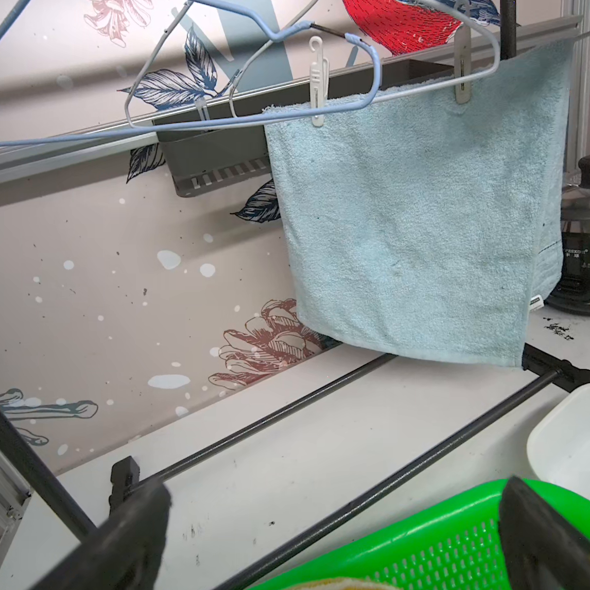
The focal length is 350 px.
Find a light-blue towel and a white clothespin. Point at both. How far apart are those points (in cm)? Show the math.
Light-blue towel: at (417, 218), depth: about 39.9 cm
White clothespin: at (317, 81), depth: about 34.8 cm
Offset in the image plane: about 16.4 cm
Depth offset = 39.9 - 34.8 = 5.1 cm
Straight-line distance = sqrt(offset in the image plane^2 + depth offset^2) = sqrt(16.4^2 + 5.1^2) = 17.2 cm
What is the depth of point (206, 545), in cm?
38.8
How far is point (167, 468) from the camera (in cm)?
48.7
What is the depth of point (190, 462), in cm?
48.9
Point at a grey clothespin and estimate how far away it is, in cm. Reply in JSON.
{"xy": [461, 71], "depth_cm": 32.5}
